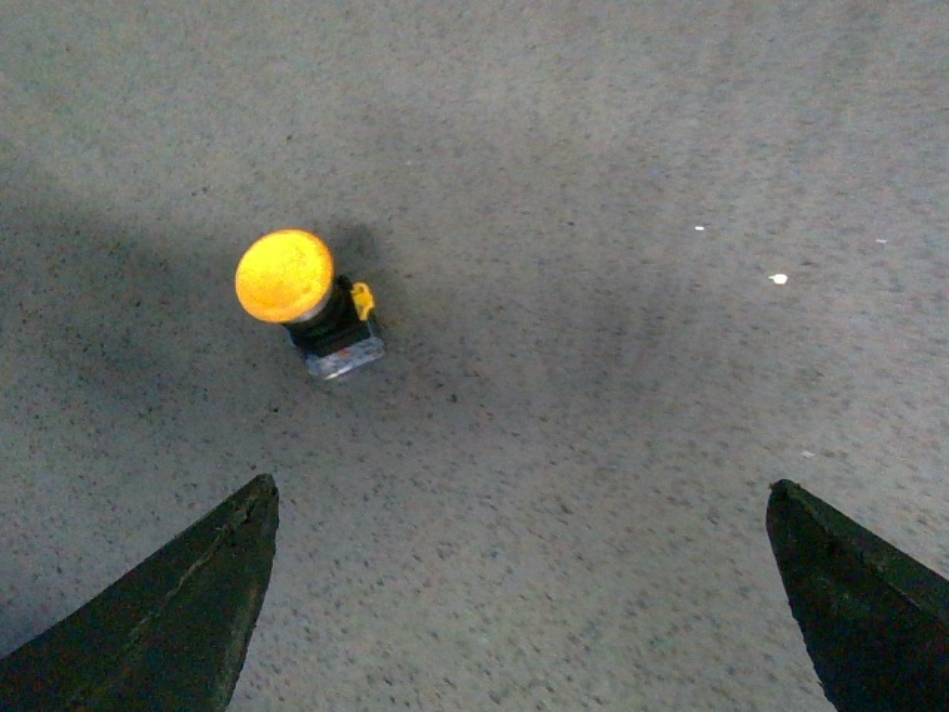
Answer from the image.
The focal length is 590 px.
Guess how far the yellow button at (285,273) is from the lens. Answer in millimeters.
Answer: Roughly 222 mm.
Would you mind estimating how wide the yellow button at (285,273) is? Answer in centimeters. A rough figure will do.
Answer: Somewhere near 4 cm.
